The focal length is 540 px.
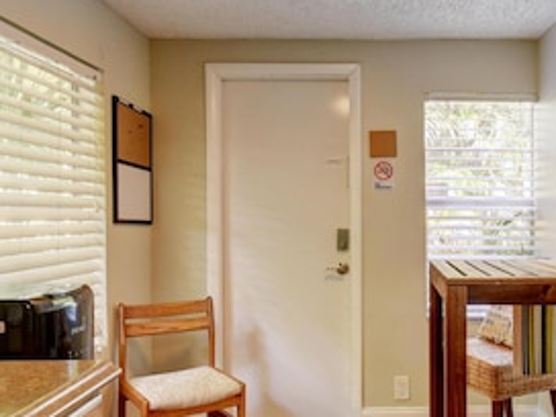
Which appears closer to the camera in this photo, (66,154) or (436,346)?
(436,346)

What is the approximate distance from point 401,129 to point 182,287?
1477 mm

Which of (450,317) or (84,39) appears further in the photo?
(84,39)

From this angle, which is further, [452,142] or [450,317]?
[452,142]

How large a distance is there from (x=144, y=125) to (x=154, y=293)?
0.90 m

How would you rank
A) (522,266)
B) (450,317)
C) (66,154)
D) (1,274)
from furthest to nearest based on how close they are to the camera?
(66,154) → (1,274) → (522,266) → (450,317)

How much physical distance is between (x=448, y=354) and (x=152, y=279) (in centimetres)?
202

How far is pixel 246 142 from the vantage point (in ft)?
10.3

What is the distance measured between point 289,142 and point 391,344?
1.27 m

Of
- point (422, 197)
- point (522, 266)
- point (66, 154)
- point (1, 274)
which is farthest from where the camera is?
point (422, 197)

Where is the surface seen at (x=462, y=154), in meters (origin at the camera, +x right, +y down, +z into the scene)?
(1.06, -0.31, 2.89)

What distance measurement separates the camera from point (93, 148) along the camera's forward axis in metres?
2.60

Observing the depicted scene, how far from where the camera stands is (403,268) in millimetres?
2871

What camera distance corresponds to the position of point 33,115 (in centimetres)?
224

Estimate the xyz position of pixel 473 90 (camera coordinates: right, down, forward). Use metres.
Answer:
(1.10, -0.66, 2.85)

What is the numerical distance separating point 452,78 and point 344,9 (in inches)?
29.7

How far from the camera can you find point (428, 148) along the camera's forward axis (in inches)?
114

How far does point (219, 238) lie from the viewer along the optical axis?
3.08 m

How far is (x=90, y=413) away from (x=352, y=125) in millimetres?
2124

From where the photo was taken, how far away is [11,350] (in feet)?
4.89

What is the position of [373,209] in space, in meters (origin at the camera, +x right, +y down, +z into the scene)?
(0.54, 0.01, 2.90)

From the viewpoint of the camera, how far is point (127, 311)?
2.69m

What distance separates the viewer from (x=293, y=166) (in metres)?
3.07
